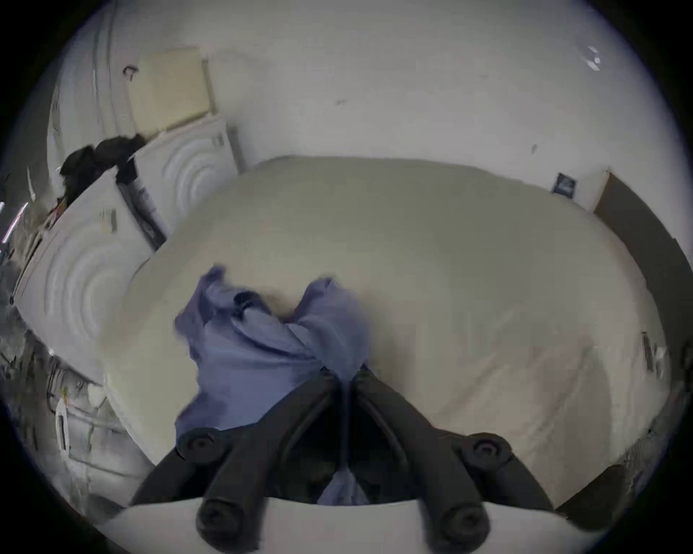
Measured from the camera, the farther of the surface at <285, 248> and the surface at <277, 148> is the surface at <277, 148>.
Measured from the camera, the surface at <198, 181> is seven hundred thirty-two millimetres away.
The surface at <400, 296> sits three hundred thirty-one millimetres from the camera.
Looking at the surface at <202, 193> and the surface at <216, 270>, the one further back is the surface at <202, 193>.
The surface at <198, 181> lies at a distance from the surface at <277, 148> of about four hundred forty-nine millimetres.
